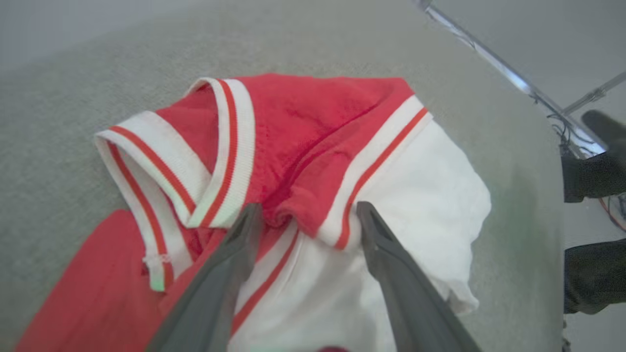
<question>Next, the distance between pixel 91,69 and pixel 488,164.
(A) 0.244 meters (B) 0.409 meters</question>
<answer>B</answer>
<question>Work out how far pixel 488,164 is from the camera's viewpoint.
(A) 0.163 meters (B) 0.283 meters (C) 0.491 meters</question>
<answer>B</answer>
<question>Now find how far pixel 263,50 is from pixel 331,52.
(A) 0.055 meters (B) 0.087 meters</question>
<answer>B</answer>
